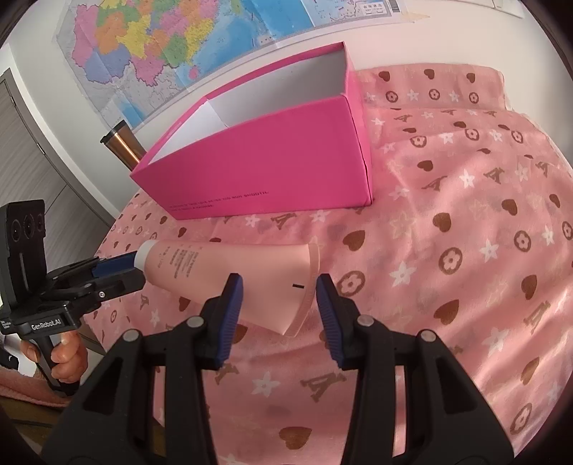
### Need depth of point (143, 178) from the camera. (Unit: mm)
Somewhere near 250 millimetres.

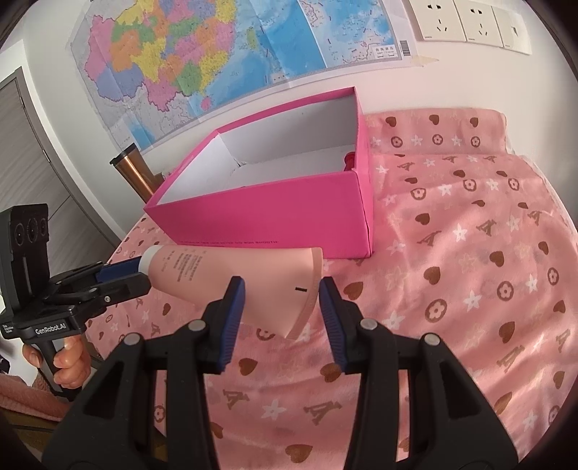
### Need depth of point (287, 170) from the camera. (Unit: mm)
Somewhere near 390 millimetres.

